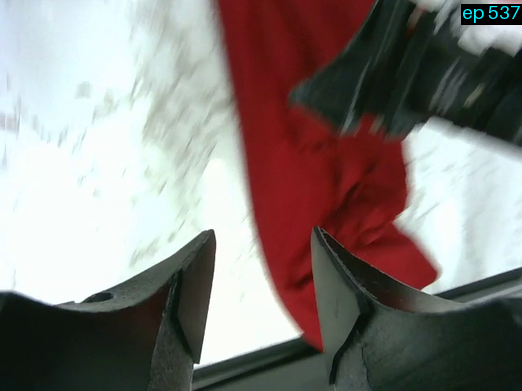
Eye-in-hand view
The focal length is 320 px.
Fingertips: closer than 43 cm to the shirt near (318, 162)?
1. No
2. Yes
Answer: 2
